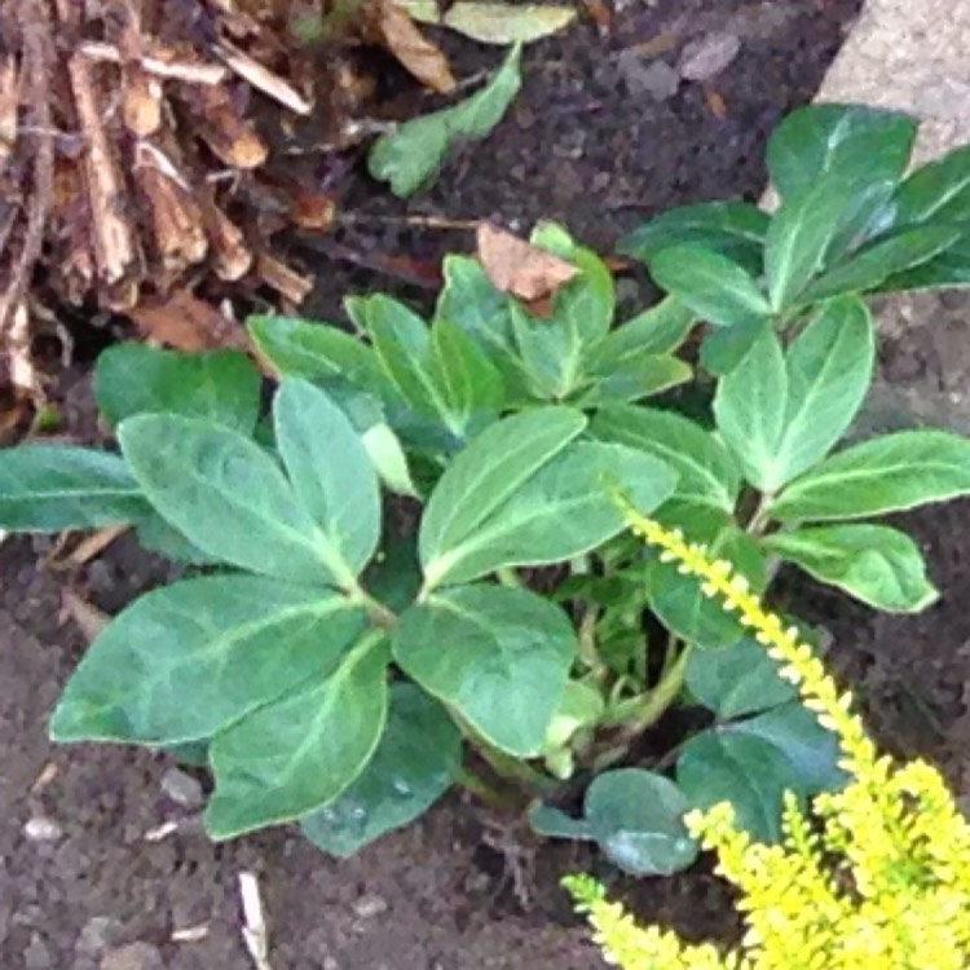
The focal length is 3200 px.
I'd like the real length of the small pebble at (709, 56), please. Tell me briefly.
Answer: Best guess, 24 millimeters.
Where along the depth axis is the small pebble at (709, 56), counting from the camera? Tell me briefly.
Answer: That's 1121 millimeters.
length the green leaf at (201, 658) please
Tell me briefly.
Answer: That's around 85 millimeters.
Is the small pebble at (709, 56) small enough across to fit a 30 millimeters opening?
Answer: Yes
